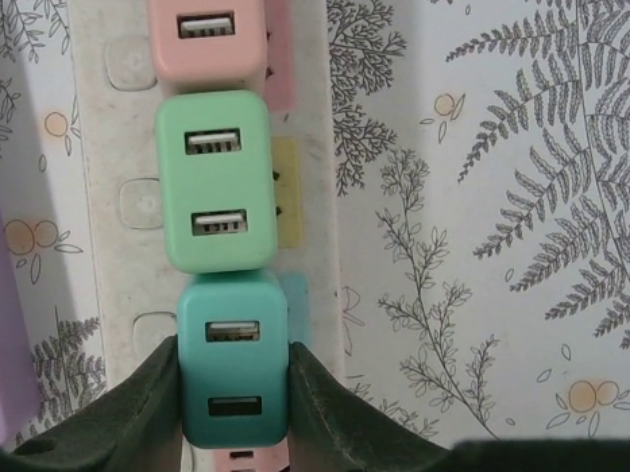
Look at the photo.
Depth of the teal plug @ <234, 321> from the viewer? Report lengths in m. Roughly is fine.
0.12 meters.
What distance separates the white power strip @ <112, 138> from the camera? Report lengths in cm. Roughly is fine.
16 centimeters.
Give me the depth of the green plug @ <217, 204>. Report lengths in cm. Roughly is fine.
12 centimeters.
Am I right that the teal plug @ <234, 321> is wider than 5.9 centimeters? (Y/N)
N.
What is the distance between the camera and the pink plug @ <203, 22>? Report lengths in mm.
115 millimeters.
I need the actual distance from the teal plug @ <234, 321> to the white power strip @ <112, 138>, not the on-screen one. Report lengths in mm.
73 millimeters.
